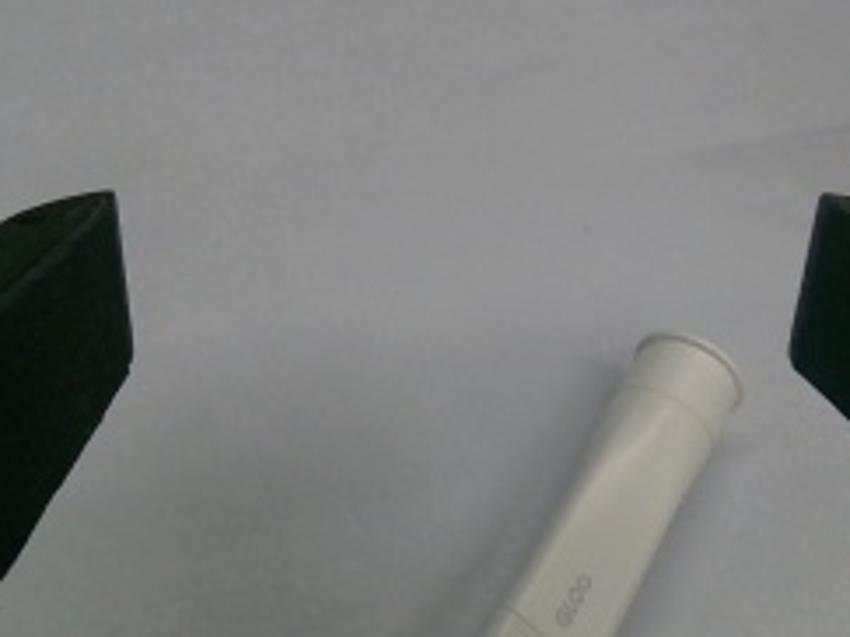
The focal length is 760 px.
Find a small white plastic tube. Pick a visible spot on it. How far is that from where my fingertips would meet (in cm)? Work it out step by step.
Where the fingertips would meet: at (480, 234), depth ~ 11.2 cm
Small white plastic tube: at (624, 498), depth ~ 15.9 cm
Ahead = object depth - fingertip depth = 15.9 - 11.2 = 4.7 cm
Right of the fingertips ~ 3.4 cm
Down from the fingertips ~ 5.6 cm
Total distance = sqrt(ahead**2 + right**2 + down**2) = sqrt(4.7**2 + 3.4**2 + 5.6**2) = 8.1 cm
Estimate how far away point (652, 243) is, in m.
0.234
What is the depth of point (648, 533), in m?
0.156
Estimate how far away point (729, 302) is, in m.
0.223
